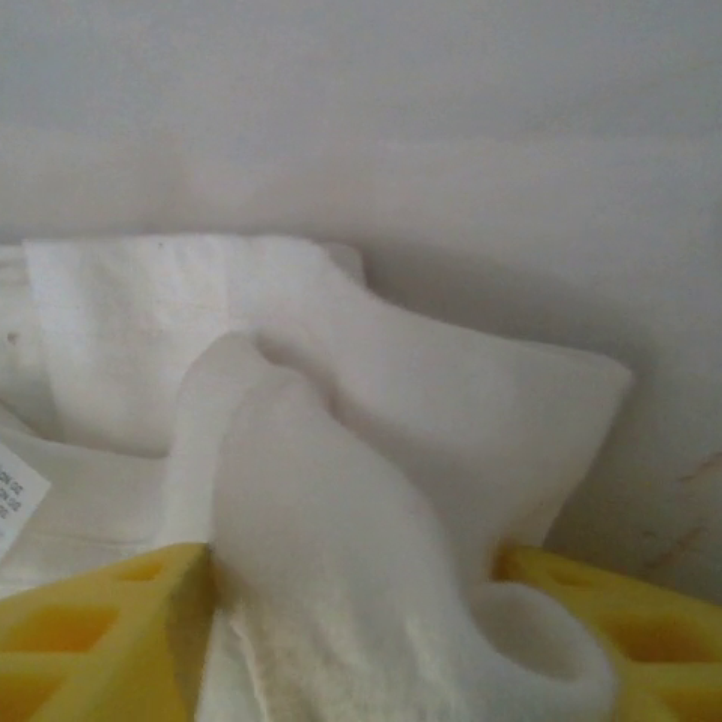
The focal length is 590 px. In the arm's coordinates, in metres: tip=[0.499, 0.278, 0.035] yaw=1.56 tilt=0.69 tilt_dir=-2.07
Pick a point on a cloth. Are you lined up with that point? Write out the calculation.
Cloth: pixel (218, 390)
Going straight down, the gripper lands at: (356, 572)
Gap right in the image: about -0.024 m
Gap up in the image: about 0.027 m
Image right, in the arm's axes = (cos(yaw), sin(yaw)) = (cos(1.56), sin(1.56)) = (0.011, 1.000)
Image up, in the arm's axes = (-sin(yaw), cos(yaw)) = (-1.000, 0.011)
Move = gap right * image right + gap up * image up = -0.024 * (0.011, 1.000) + 0.027 * (-1.000, 0.011) = (-0.027, -0.024) m
Goal = tip + move = (0.499, 0.278) + (-0.027, -0.024) = (0.472, 0.254) m
Distance to move = sqrt((-0.027)^2 + (-0.024)^2) = 0.036 m
Lined up (within 0.02 m)? 0.036 >= 0.02, so no
